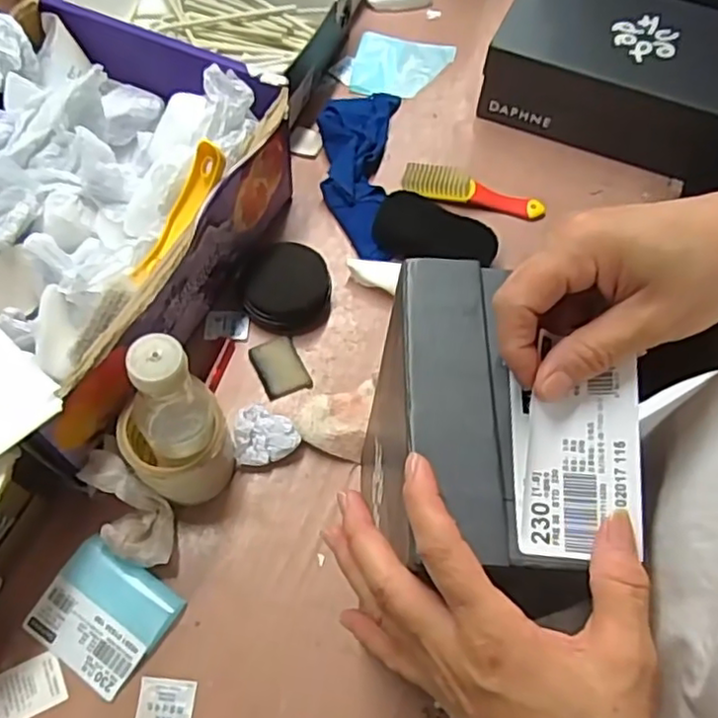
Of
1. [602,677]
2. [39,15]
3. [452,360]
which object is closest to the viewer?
[602,677]

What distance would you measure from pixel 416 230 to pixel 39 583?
1.626 ft

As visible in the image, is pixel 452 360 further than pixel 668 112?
No

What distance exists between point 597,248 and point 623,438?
0.083m

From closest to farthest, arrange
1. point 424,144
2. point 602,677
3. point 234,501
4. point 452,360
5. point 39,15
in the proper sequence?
point 602,677 → point 452,360 → point 234,501 → point 39,15 → point 424,144

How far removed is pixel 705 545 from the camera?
0.933 ft

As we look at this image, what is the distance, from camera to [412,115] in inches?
32.47

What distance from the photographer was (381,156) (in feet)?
2.548

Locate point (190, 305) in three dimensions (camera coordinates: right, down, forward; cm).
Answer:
(-16.0, -5.0, 61.5)

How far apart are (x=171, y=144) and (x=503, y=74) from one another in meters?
0.385

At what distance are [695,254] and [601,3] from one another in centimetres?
62.3

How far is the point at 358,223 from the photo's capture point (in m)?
0.727

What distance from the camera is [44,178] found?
59.6 cm

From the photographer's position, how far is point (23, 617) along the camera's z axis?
0.532m

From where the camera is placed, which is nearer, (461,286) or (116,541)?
(461,286)

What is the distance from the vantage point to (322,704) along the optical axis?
0.513 meters

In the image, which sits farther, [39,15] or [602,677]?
[39,15]

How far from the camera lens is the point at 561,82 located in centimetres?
74.3

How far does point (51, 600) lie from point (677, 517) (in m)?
0.479

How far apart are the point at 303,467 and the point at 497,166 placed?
1.394ft

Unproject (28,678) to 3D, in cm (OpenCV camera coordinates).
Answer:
(-26.9, 25.9, 51.0)

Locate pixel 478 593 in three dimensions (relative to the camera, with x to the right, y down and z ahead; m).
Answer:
(0.046, 0.092, 0.261)

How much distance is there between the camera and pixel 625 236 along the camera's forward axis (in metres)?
0.280
